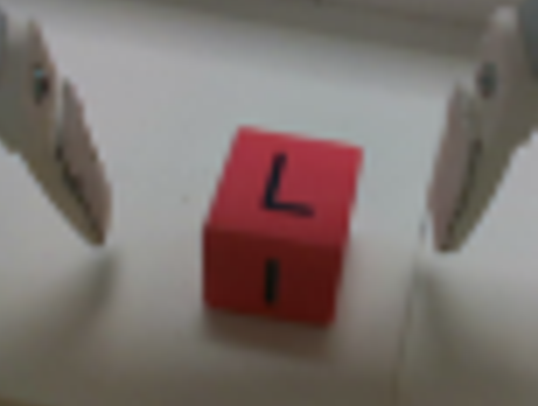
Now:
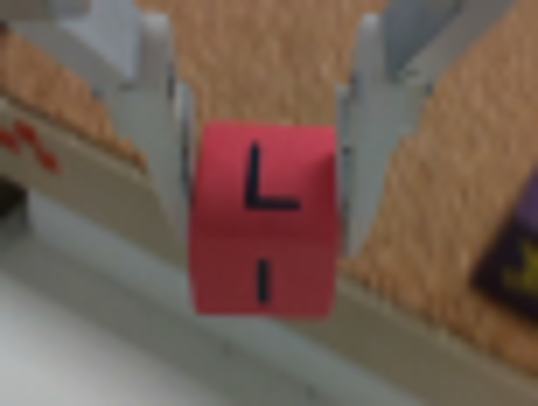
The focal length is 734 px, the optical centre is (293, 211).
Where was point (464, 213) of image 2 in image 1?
out of view
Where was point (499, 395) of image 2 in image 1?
out of view
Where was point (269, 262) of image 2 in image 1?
moved
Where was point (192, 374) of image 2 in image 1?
[189, 5]
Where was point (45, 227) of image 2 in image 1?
out of view
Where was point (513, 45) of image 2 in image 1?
out of view
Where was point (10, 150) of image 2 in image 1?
out of view
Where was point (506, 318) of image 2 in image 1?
out of view
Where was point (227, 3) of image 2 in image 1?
out of view
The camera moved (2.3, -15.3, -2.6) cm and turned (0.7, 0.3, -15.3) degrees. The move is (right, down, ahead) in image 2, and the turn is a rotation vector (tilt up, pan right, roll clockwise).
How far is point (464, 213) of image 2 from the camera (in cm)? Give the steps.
In image 1: out of view, so can't triangulate
Estimated depth ~ 25.1 cm
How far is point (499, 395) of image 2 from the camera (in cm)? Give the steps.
In image 1: out of view, so can't triangulate
Estimated depth ~ 22.7 cm
